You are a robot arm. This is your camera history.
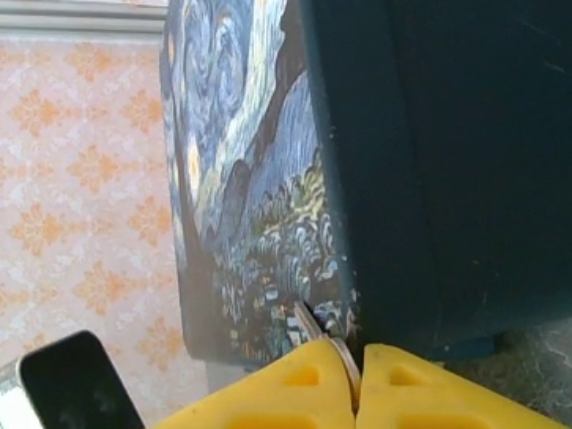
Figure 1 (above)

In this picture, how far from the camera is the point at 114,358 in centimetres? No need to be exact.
approximately 72 cm

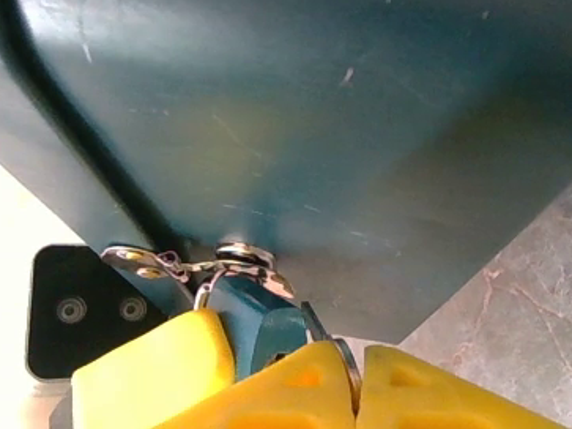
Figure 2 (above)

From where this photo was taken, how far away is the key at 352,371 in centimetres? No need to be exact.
approximately 8 cm

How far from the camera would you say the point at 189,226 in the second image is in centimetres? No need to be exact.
approximately 11 cm

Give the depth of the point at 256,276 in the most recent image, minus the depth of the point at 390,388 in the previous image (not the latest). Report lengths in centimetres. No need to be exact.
4 cm

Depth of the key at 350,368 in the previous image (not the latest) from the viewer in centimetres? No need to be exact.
approximately 9 cm

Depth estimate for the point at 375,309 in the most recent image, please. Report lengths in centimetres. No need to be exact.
approximately 14 cm

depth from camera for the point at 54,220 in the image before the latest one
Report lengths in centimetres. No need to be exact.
approximately 74 cm

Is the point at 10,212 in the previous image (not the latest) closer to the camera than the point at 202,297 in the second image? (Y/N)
N

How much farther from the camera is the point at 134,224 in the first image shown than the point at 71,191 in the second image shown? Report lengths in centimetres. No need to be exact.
65 cm

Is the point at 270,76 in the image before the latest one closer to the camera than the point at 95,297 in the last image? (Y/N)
Y

